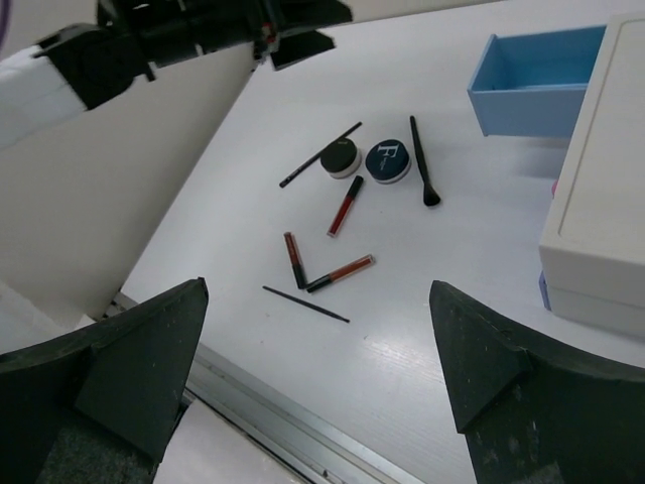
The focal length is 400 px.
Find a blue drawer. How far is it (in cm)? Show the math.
Location: (547, 59)
Edge pixels: (536, 34), (536, 135)
Apparent size = 135 − 34 = 101 px
True size ≈ 9.6 cm
Depth = focal length × true size ÷ apparent size = 400 × 9.6 ÷ 101 = 38.0 cm
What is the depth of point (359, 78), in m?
0.730
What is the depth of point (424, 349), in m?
0.445
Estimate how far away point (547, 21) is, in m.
0.573
